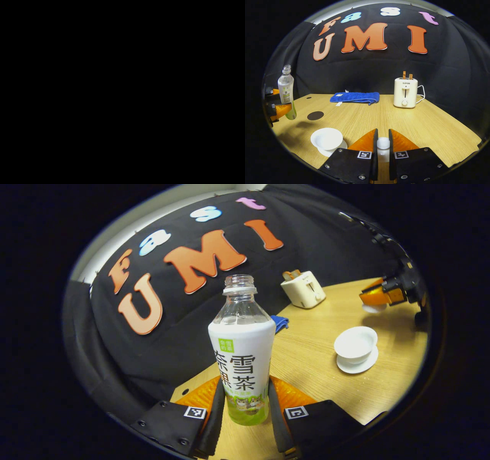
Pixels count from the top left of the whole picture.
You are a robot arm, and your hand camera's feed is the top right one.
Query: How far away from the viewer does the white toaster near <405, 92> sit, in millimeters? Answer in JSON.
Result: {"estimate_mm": 384}
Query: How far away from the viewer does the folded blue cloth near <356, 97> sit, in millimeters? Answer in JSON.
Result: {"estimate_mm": 537}
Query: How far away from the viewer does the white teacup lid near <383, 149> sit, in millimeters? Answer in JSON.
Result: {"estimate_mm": 84}
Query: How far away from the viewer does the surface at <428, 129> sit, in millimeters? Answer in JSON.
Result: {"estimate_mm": 196}
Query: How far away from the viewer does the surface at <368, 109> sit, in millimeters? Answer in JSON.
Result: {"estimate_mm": 429}
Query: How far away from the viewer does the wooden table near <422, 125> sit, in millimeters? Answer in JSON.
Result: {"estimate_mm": 228}
